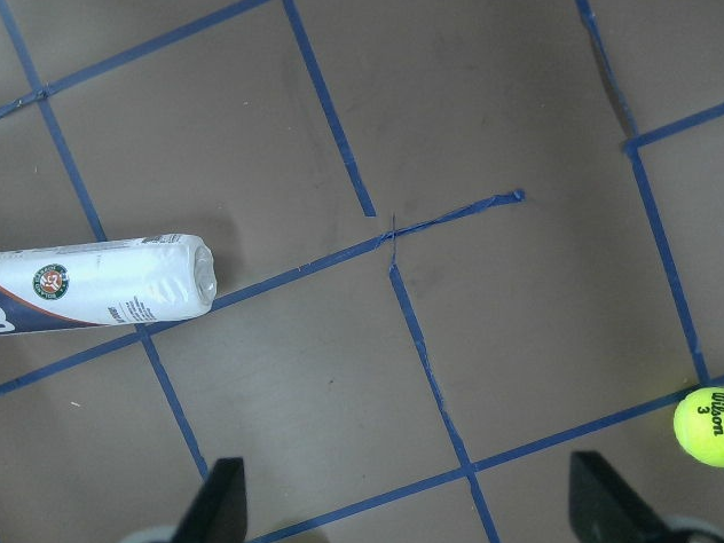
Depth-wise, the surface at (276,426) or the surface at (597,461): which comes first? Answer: The surface at (597,461)
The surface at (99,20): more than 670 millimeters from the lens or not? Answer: No
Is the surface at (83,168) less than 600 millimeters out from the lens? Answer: Yes
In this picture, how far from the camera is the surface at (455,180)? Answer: 480 millimeters
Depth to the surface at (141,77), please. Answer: 478 millimeters
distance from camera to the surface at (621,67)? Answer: 462 millimeters
